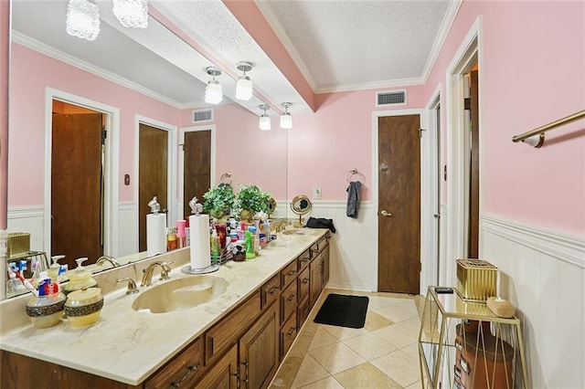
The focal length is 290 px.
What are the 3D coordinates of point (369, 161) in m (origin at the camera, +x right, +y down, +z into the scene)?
(0.95, -0.41, 3.53)

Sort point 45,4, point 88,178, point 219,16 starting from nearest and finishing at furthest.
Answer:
point 45,4 < point 88,178 < point 219,16

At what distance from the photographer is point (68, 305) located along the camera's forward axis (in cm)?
98

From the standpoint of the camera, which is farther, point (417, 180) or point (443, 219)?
point (417, 180)

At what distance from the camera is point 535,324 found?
1011mm

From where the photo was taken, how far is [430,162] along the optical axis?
3.26m

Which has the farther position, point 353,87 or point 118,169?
point 353,87

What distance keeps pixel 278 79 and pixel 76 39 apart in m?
1.64

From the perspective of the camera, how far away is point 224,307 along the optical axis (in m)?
1.17

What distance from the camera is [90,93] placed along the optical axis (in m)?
1.32

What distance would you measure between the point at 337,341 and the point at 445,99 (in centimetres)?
220

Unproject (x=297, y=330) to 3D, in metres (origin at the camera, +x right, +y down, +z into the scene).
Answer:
(0.04, 1.08, 2.29)

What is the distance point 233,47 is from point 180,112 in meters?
0.59

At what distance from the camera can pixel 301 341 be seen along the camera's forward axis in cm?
238

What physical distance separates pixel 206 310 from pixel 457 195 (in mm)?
1883

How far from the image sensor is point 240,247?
6.70 ft

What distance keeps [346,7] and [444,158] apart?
1.43m

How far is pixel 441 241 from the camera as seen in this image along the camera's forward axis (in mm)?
2621

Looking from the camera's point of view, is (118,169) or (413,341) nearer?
(118,169)

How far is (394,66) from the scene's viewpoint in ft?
10.0

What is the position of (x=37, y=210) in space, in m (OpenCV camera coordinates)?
(-1.00, 0.06, 1.13)

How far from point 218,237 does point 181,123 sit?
803mm

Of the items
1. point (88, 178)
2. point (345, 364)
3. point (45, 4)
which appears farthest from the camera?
point (345, 364)
